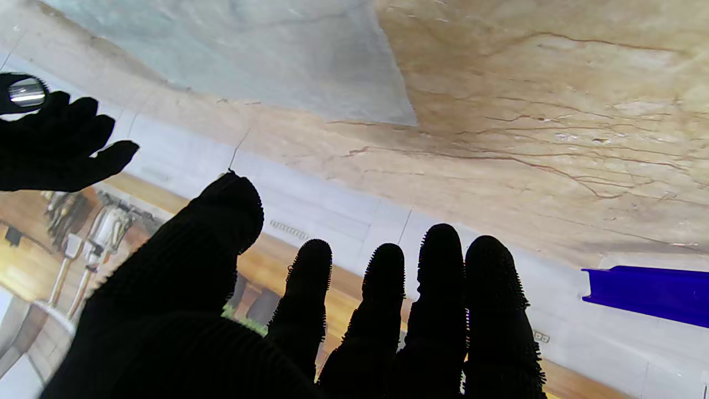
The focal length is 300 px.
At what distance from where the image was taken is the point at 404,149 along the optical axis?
0.798 feet

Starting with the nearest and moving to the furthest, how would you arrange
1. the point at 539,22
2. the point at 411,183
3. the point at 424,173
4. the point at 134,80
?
the point at 539,22, the point at 424,173, the point at 411,183, the point at 134,80

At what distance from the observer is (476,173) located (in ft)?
0.742

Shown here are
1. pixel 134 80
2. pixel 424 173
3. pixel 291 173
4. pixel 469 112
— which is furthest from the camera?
pixel 291 173

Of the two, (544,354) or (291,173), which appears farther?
(291,173)

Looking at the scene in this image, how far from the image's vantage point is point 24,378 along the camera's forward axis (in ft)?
1.880

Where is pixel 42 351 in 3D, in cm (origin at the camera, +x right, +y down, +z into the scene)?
(-60.1, 27.9, 58.4)

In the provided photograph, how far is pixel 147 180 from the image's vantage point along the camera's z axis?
0.635m

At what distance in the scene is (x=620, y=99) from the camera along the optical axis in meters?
0.111

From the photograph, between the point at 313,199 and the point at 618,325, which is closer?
the point at 618,325

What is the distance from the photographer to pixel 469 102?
0.152 m

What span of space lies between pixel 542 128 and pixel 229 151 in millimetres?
548

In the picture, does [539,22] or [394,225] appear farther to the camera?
[394,225]

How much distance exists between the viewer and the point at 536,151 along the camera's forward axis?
16.6cm

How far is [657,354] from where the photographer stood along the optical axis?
318mm

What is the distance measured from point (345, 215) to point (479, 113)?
0.335m

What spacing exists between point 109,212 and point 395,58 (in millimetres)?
711

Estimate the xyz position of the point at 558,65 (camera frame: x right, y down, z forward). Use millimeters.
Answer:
(77, -53, 109)

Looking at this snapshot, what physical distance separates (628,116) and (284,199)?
462 mm

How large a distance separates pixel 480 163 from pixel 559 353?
28.7cm

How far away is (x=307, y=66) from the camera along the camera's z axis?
7.31 inches

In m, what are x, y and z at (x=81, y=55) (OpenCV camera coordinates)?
(-0.364, -0.212, 0.409)
